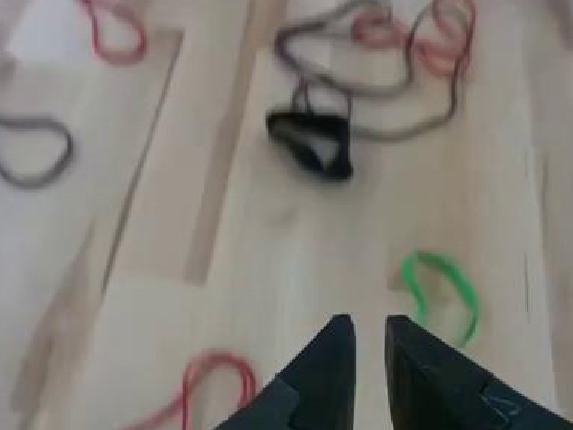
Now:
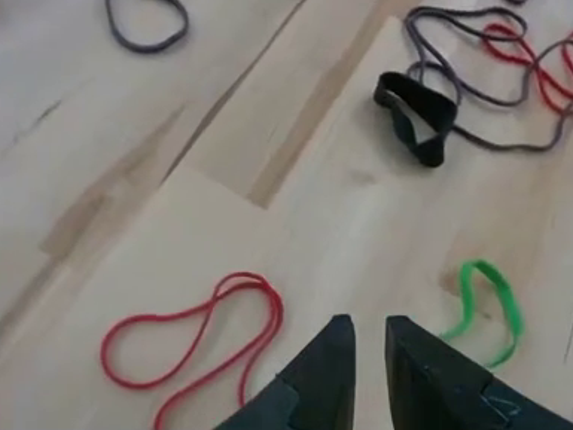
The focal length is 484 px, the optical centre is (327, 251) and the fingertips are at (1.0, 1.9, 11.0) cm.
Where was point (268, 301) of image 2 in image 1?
[238, 372]
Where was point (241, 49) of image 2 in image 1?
[129, 142]
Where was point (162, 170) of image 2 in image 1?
[98, 286]
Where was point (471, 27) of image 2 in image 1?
[338, 30]
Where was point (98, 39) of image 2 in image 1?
out of view
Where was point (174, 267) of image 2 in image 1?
[140, 372]
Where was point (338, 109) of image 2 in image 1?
[240, 161]
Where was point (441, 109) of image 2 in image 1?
[334, 125]
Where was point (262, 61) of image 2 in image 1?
[153, 145]
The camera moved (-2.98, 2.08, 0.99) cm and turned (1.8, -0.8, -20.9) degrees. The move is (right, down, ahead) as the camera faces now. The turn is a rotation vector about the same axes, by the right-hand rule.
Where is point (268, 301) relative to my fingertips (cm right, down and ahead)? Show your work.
Same point in image 1: (238, 372)
Lens distortion: small
Without the rotation = (238, 372) rotated by (-1.8, 0.8, 20.9) degrees = (204, 349)
Disparity in x = 204 - 268 = -64 px
Pixels from centre = 204 - 327 = -123 px
Depth = (focal length * move right - pixels from centre * move ahead) / disparity = (484 * (-2.98) - (-123) * 0.99) / (-64) = (-1442.32 - (-121.77)) / (-64) = -1320.55 / (-64) = 20.6 cm
Right of the camera = (x - centre x) * depth / focal length = (268 - 327) * 20.6 / 484 = -2.5 cm
Down from the camera = (y - centre y) * depth / focal length = (301 - 251) * 20.6 / 484 = 2.1 cm
From the fingertips = (right, down, depth) - fingertips = (-2.5, 2.1, 20.6) - (1.0, 1.9, 11.0) = (-3.5, 0.2, 9.6) cm
Is that point where the fingertips would close? no
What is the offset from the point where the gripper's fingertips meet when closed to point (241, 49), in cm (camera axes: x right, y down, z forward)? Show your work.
Same point in image 1: (129, 142)
Lens distortion: small
Without the rotation = (129, 142) rotated by (-1.8, 0.8, 20.9) degrees = (187, 97)
Disparity in x = 187 - 241 = -54 px
Pixels from centre = 187 - 327 = -140 px
Depth = (focal length * move right - pixels from centre * move ahead) / disparity = (484 * (-2.98) - (-140) * 0.99) / (-54) = (-1442.32 - (-138.6)) / (-54) = -1303.72 / (-54) = 24.1 cm
Right of the camera = (x - centre x) * depth / focal length = (241 - 327) * 24.1 / 484 = -4.3 cm
Down from the camera = (y - centre y) * depth / focal length = (49 - 251) * 24.1 / 484 = -10.1 cm
From the fingertips = (right, down, depth) - fingertips = (-4.3, -10.1, 24.1) - (1.0, 1.9, 11.0) = (-5.3, -12.0, 13.1) cm
Is that point where the fingertips would close? no
